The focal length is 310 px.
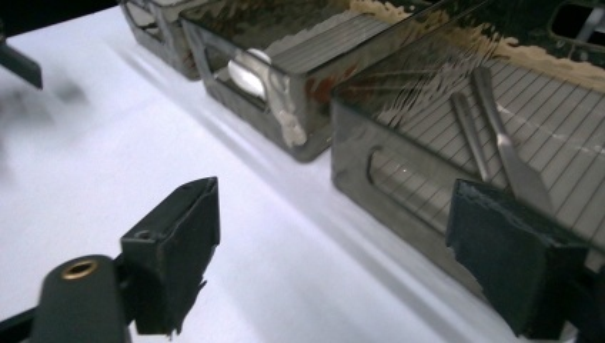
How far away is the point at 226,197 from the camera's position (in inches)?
8.75

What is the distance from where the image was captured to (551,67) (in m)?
0.293

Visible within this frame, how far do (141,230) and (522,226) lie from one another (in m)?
0.082

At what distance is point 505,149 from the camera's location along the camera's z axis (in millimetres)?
232

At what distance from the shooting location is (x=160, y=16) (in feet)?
0.946

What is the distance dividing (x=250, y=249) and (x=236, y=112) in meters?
0.134

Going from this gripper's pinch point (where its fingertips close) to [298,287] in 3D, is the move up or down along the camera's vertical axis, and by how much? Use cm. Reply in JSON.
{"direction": "down", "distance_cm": 5.9}

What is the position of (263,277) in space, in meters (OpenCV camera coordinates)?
(-0.023, 0.062, 0.181)

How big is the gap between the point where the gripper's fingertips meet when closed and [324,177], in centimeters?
11.6

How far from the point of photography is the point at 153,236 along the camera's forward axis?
0.062 metres

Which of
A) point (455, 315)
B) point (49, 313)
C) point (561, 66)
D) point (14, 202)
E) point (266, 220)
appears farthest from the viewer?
point (561, 66)

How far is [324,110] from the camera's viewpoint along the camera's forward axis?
214 millimetres

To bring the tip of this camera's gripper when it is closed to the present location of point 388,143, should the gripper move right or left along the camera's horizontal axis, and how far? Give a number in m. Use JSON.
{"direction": "right", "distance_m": 0.033}

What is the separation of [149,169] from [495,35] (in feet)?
1.118

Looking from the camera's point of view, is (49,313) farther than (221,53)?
No

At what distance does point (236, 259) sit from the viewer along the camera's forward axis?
190mm

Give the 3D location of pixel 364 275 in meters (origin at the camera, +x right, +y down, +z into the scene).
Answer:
(0.036, 0.059, 0.178)

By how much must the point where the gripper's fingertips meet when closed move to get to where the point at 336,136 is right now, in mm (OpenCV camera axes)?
(11, -27, 69)

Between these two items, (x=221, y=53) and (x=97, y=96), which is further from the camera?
(x=97, y=96)

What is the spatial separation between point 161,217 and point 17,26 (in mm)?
653

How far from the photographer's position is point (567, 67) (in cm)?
28.6

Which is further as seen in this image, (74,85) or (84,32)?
(84,32)

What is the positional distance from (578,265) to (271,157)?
0.665 feet

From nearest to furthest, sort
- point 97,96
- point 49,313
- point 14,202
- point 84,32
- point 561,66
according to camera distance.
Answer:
1. point 49,313
2. point 14,202
3. point 561,66
4. point 97,96
5. point 84,32

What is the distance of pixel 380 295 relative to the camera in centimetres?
16.9

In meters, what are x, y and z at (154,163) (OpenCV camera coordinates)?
(-0.120, -0.006, 0.251)
